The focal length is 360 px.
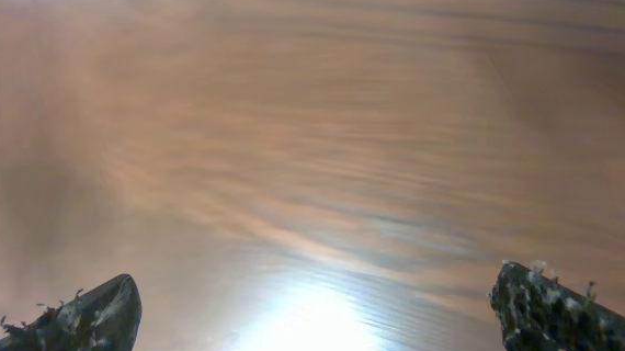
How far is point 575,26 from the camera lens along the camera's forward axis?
249mm

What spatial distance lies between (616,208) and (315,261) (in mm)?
214

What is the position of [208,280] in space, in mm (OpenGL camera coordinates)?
(-100, -101, -342)

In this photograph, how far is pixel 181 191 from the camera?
0.365 meters

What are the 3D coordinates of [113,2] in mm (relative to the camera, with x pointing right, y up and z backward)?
(-247, 215, -434)

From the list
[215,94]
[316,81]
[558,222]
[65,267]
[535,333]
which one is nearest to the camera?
[535,333]

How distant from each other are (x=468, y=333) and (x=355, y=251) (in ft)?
0.325

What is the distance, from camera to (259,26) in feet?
1.143

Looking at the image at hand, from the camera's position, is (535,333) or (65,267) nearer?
(535,333)

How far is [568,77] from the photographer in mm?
247

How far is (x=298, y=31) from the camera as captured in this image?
0.331m

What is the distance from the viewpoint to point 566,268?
0.237 metres

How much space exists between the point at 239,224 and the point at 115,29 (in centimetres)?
29.8

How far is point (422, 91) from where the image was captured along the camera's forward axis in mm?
283

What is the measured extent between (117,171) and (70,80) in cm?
15.6

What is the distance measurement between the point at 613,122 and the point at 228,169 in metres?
0.303

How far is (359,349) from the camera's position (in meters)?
0.282

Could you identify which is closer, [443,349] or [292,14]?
[443,349]

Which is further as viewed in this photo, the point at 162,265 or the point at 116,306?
the point at 162,265

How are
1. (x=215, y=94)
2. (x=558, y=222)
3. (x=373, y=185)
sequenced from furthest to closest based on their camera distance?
(x=215, y=94) > (x=373, y=185) > (x=558, y=222)

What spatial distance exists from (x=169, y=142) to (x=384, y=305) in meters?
0.269

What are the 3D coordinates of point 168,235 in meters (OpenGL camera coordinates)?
(-0.150, -0.062, -0.366)

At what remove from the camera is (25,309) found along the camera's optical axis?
17.35 inches
